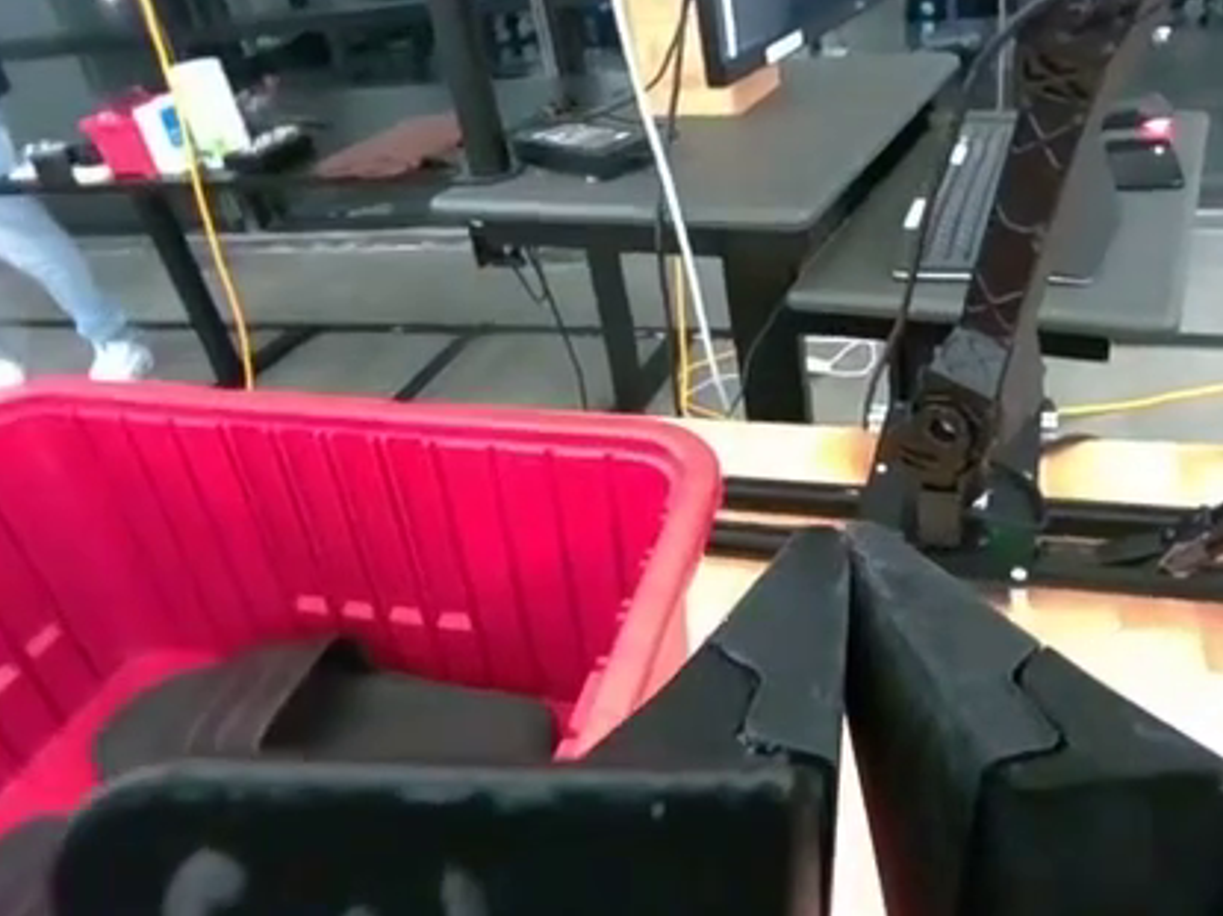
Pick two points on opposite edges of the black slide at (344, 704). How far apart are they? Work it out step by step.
Real span: about 24.0 cm
Opposite edges: (117, 713), (529, 698)
Span in pixels = sqrt((529 - 117)^2 + (713 - 698)^2) = 412 px
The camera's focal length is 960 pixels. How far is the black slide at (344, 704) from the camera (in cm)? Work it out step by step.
Distance from the camera = focal length * real span / span in pixels = 960 * 24.0 / 412 = 55.9 cm
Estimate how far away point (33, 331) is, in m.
3.518
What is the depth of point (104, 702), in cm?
60.4
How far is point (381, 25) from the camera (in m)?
3.682
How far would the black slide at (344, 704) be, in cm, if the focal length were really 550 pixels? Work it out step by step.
Distance from the camera = focal length * real span / span in pixels = 550 * 24.0 / 412 = 32.0 cm
